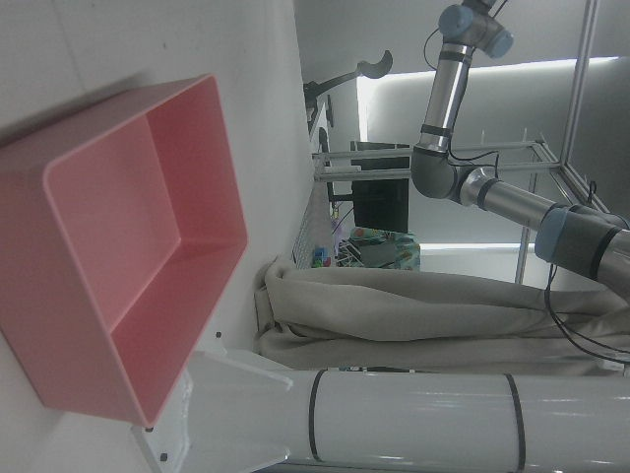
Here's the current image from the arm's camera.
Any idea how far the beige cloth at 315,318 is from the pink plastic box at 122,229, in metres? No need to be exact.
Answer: 0.53 m
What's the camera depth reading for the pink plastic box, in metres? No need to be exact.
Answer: 0.52 m
